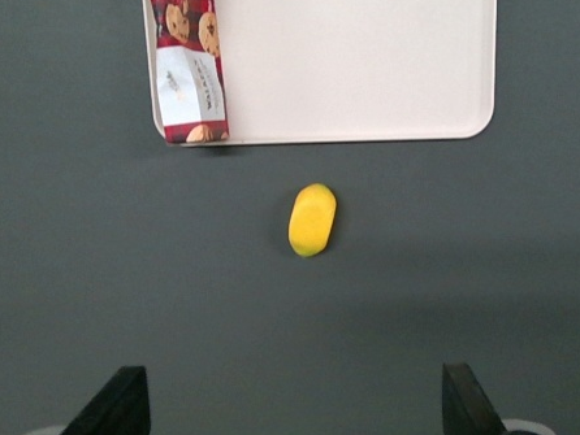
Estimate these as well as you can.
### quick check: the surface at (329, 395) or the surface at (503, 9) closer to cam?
the surface at (503, 9)

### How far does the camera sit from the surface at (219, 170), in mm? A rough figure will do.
570 mm

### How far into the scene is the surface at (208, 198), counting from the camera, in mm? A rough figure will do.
577 mm

